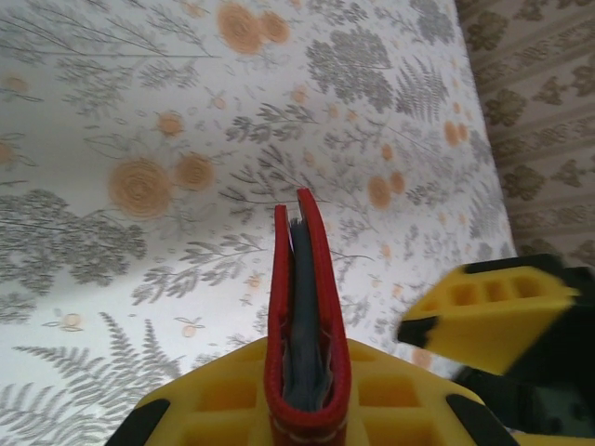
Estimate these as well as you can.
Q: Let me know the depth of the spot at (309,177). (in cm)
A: 34.8 cm
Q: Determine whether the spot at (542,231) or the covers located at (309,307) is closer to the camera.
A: the covers located at (309,307)
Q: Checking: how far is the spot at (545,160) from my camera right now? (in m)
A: 0.627 m
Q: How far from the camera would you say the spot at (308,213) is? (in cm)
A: 9.9 cm
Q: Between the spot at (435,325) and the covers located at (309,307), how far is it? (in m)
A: 0.085 m
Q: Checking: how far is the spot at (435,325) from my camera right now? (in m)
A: 0.145 m
